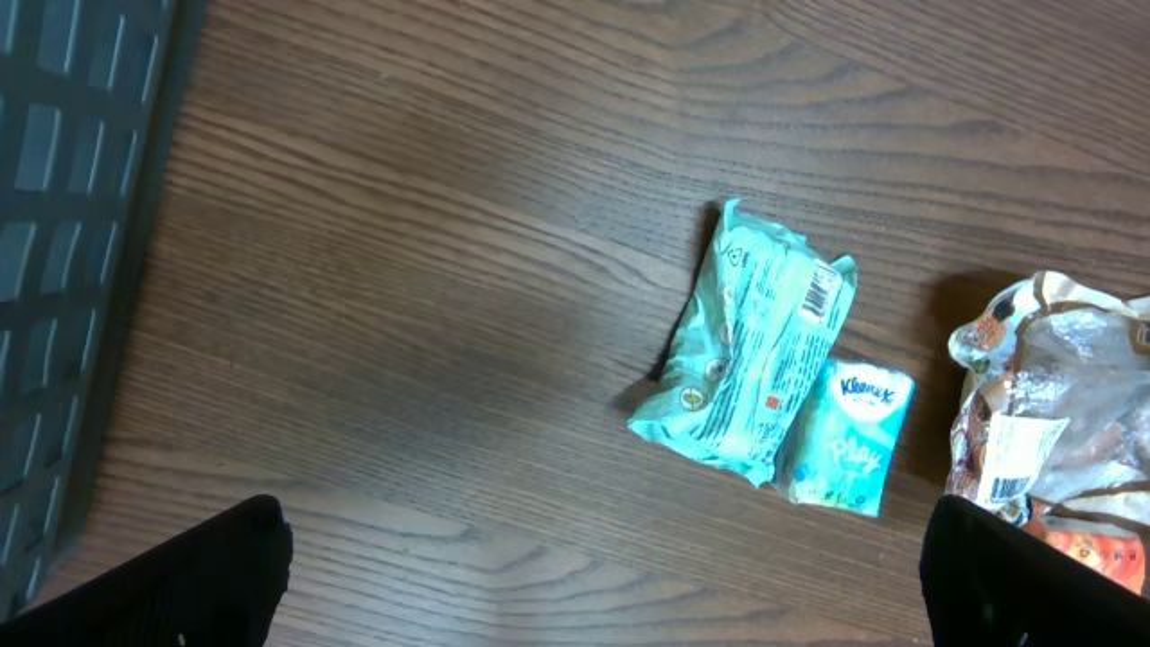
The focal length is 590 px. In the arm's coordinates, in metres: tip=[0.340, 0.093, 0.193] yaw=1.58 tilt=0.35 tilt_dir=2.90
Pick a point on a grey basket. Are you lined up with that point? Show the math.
Grey basket: pixel (94, 53)
Going straight down, the gripper lands at: (540, 344)
Gap right in the picture ≈ -0.147 m
Gap up in the picture ≈ 0.109 m
Picture right, in the arm's axes = (cos(yaw), sin(yaw)) = (cos(1.58), sin(1.58)) = (-0.009, 1.000)
Picture up, in the arm's axes = (-sin(yaw), cos(yaw)) = (-1.000, -0.009)
Move = gap right × picture right + gap up × picture up = -0.147 × (-0.009, 1.000) + 0.109 × (-1.000, -0.009) = (-0.108, -0.148) m
Target = tip + move = (0.340, 0.093) + (-0.108, -0.148) = (0.232, -0.055) m
Length of the move = √((-0.108)² + (-0.148)²) = 0.183 m
Lined up (within 0.02 m)? 0.183 ≥ 0.02, so no
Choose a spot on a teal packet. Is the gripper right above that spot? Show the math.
Teal packet: pixel (764, 315)
Going straight down, the gripper lands at: (540, 344)
Gap right in the picture ≈ 0.104 m
Gap up in the picture ≈ 0.018 m
Picture right, in the arm's axes = (cos(yaw), sin(yaw)) = (cos(1.58), sin(1.58)) = (-0.009, 1.000)
Picture up, in the arm's axes = (-sin(yaw), cos(yaw)) = (-1.000, -0.009)
Move = gap right × picture right + gap up × picture up = 0.104 × (-0.009, 1.000) + 0.018 × (-1.000, -0.009) = (-0.019, 0.104) m
Target = tip + move = (0.340, 0.093) + (-0.019, 0.104) = (0.321, 0.197) m
Length of the move = √((-0.019)² + 0.104²) = 0.106 m
Lined up (within 0.02 m)? 0.106 ≥ 0.02, so no
